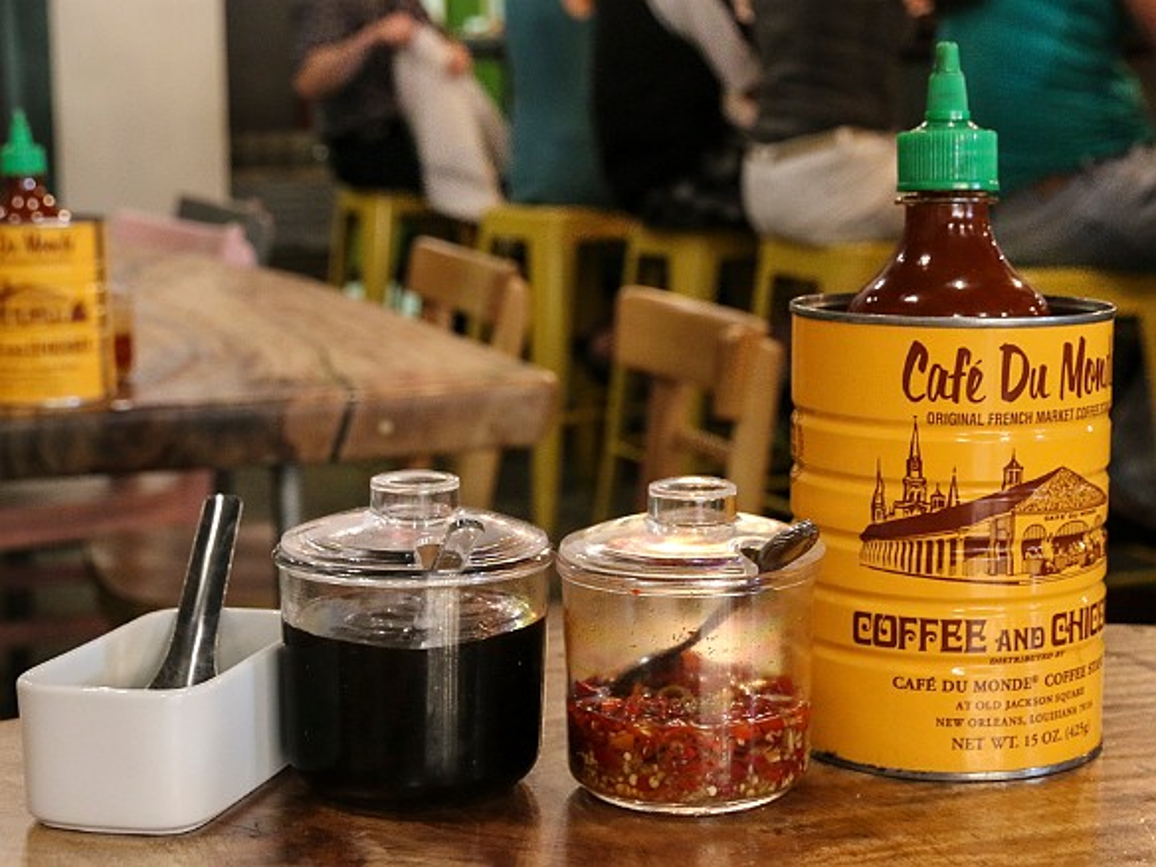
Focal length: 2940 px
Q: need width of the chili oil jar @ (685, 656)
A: ~75 millimeters
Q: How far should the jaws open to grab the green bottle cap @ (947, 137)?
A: ~30 millimeters
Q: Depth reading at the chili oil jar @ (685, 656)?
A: ~912 millimeters
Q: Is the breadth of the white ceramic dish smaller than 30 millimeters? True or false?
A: False
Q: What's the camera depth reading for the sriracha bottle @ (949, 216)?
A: ~928 millimeters
